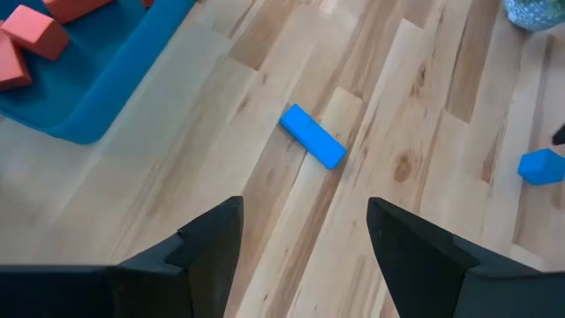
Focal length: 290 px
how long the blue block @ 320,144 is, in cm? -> 7.6
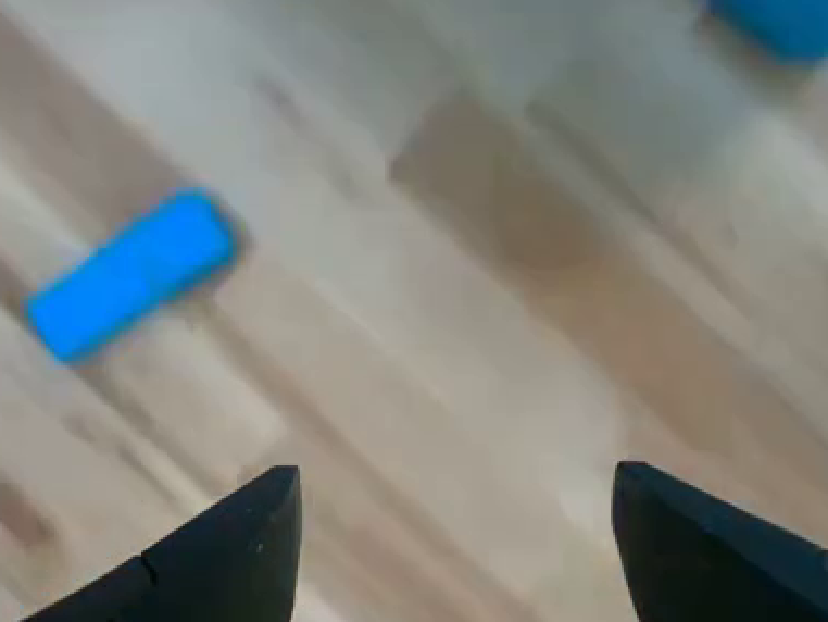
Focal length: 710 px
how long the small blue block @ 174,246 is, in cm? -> 7.9
